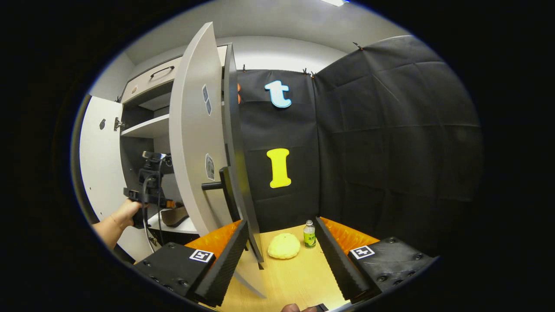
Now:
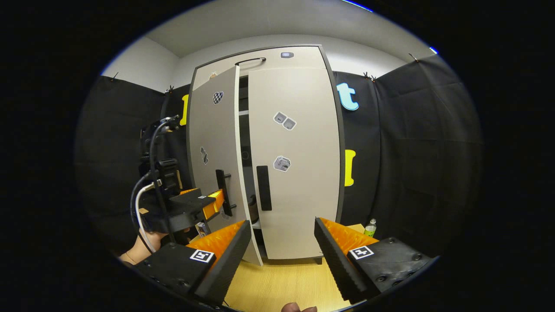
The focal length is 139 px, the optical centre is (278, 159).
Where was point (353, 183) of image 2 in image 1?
[290, 183]
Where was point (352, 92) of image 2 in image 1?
[285, 89]
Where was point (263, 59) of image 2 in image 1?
[172, 67]
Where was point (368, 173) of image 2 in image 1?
[308, 171]
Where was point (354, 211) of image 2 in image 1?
[300, 211]
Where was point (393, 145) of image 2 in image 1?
[331, 140]
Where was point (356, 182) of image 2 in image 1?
[294, 181]
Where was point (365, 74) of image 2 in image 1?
[304, 70]
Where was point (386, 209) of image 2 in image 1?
[335, 206]
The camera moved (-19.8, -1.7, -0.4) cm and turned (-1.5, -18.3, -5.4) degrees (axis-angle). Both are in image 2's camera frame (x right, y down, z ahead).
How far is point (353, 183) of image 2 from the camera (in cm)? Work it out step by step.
In image 1: (290, 183)
Lens distortion: too large to triangulate
Depth ≈ 102.8 cm
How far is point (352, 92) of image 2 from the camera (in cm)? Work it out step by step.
In image 1: (285, 89)
Lens distortion: too large to triangulate
Depth ≈ 95.1 cm
